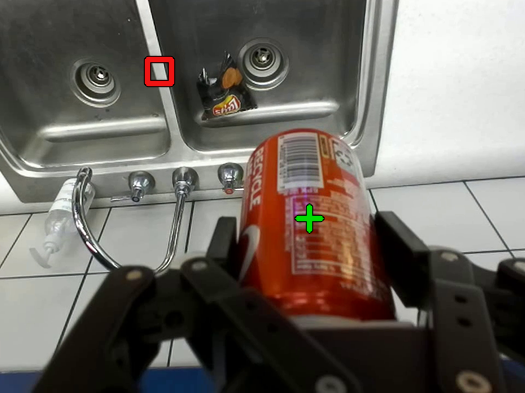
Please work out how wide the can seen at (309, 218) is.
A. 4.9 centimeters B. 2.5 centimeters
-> A
